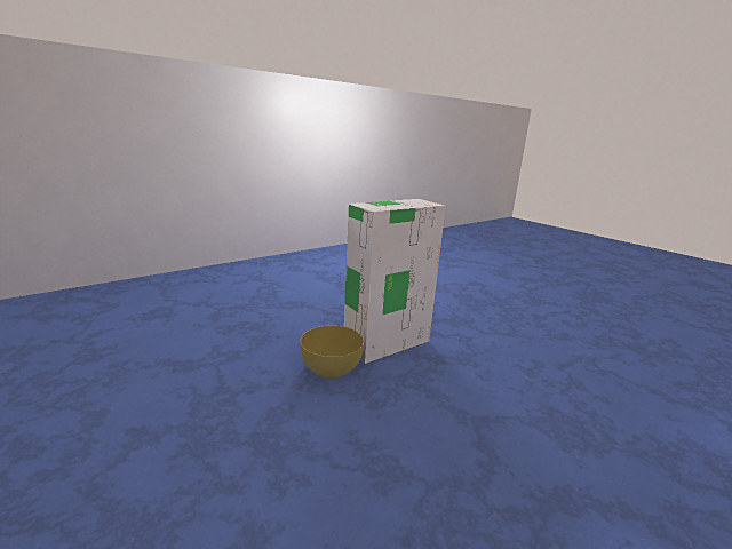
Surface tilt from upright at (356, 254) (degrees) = 0 degrees
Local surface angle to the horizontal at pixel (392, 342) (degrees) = 90 degrees
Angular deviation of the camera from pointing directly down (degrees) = 70 degrees
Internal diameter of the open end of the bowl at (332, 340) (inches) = 3.6 inches
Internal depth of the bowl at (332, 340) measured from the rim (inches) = 1.8 inches
